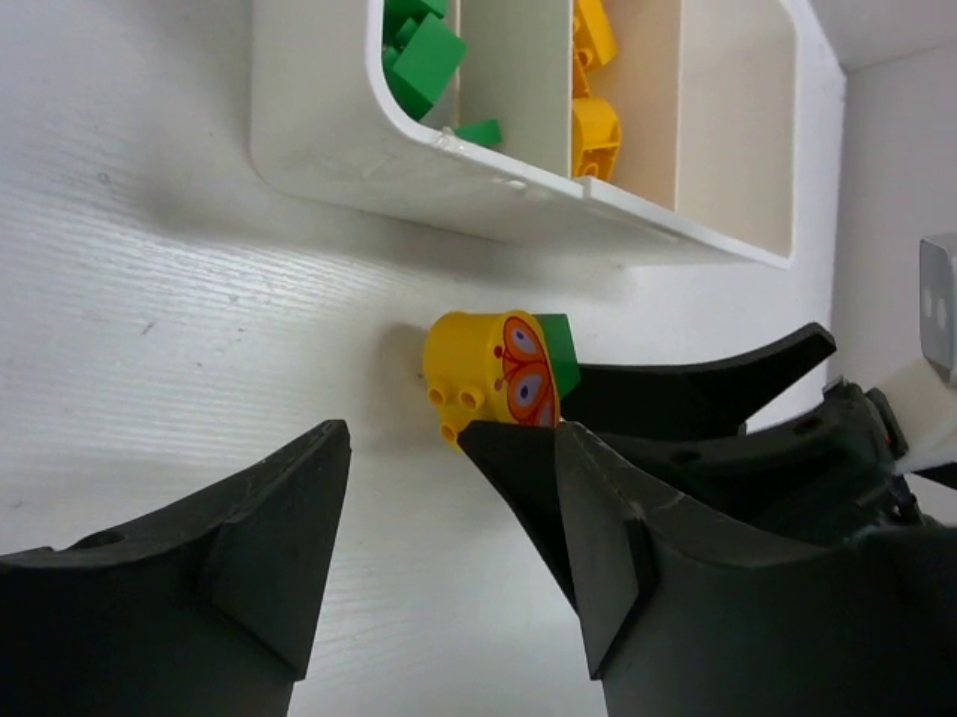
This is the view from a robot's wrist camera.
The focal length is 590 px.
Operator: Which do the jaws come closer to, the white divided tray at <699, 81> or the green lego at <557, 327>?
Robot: the green lego
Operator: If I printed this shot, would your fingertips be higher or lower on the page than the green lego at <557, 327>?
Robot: lower
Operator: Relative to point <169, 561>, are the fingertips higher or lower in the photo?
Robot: higher
